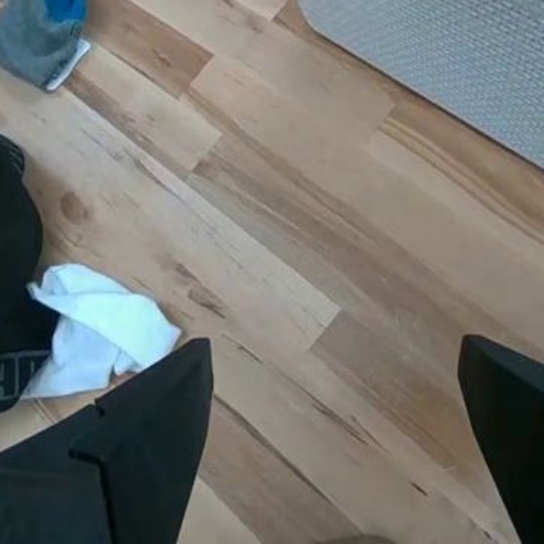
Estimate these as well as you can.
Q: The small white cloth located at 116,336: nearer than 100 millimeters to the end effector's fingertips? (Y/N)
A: N
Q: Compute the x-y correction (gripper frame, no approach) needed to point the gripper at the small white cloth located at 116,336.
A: 124 millimeters to the left / 90 millimeters down
